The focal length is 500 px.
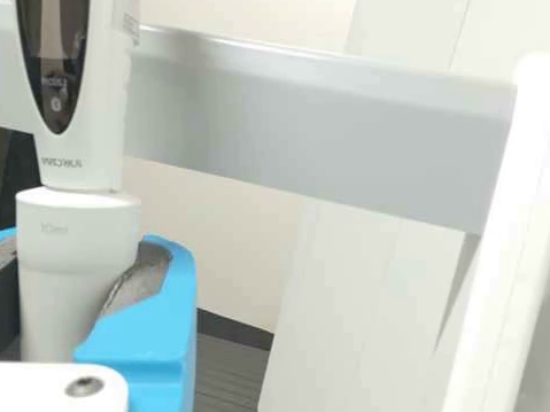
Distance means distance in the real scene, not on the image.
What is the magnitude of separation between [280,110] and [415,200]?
5.6 centimetres

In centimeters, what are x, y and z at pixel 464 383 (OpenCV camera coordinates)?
(6.0, 5.7, 16.5)

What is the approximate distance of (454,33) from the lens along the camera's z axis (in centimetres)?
28.1

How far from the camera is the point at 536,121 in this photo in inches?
6.38

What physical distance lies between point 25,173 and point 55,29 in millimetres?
1233

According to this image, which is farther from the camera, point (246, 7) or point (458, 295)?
point (246, 7)

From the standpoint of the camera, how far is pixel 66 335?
4.29 inches

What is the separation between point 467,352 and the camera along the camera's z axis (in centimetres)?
16.6

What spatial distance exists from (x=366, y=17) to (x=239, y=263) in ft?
2.51

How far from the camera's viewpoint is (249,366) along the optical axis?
66.3 centimetres

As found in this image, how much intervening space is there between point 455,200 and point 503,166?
0.02 metres

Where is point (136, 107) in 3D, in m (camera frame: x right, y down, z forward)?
(-0.053, -0.038, 0.188)

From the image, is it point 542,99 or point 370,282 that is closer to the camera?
point 542,99

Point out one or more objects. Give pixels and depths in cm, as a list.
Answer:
- pipette (94, 148): 10.4 cm

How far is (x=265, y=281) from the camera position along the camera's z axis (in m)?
1.08

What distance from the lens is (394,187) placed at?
0.569 feet

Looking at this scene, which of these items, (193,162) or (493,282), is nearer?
(493,282)

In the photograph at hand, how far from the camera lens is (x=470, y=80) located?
0.17 meters
